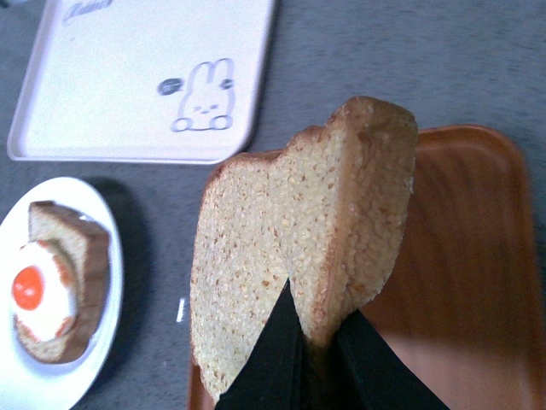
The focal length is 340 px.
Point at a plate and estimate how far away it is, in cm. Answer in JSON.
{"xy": [31, 383], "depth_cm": 32.8}
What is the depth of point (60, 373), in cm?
31.1
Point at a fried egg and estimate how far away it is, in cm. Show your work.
Location: (44, 295)
Endpoints: (44, 241), (44, 341)
Span in the image = 341 - 241 = 100 px
True span: about 9.0 cm
Distance = focal length * true span / span in the image = 340 * 9.0 / 100 = 30.6 cm
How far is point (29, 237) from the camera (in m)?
0.338
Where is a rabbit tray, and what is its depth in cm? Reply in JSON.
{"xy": [131, 81], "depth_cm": 37.0}
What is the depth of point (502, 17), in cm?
21.4
